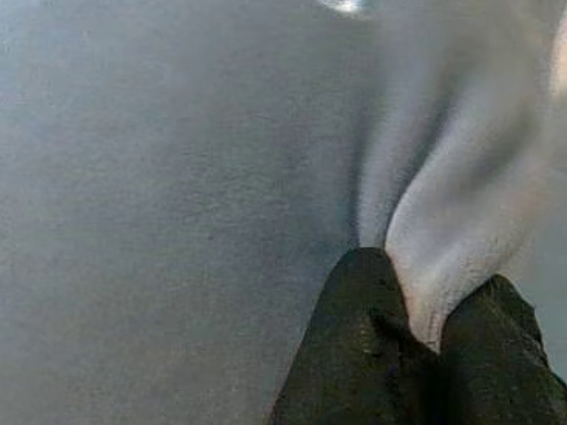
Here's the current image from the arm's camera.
Input: Would the spot at (490,107) be more than 140 mm from the camera in this shot? Reply YES or NO.
Output: NO
Input: Distance of the spot at (314,104) relative to the cloth at pixel (462,226)?
Output: approximately 35 mm
Input: The spot at (226,37) or the cloth at pixel (462,226): which one is farther away from the camera?
Output: the spot at (226,37)
